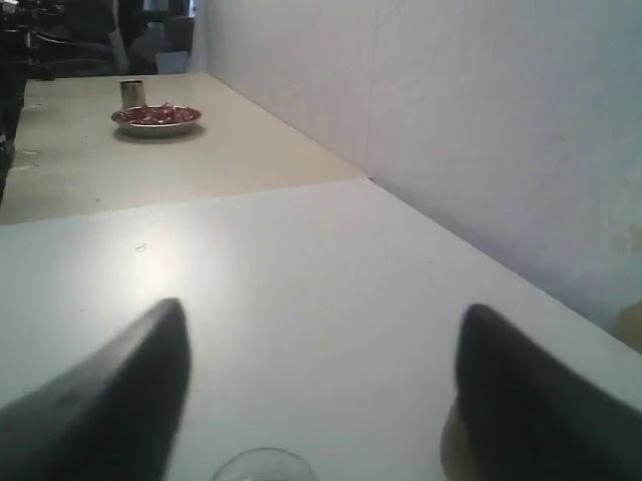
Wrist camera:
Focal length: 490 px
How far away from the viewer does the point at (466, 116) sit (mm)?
753mm
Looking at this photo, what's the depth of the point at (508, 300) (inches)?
24.3in
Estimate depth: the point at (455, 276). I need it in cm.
65.7cm
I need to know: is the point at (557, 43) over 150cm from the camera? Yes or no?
no
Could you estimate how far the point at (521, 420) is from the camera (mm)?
88mm
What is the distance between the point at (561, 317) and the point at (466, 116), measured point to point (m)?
0.323m
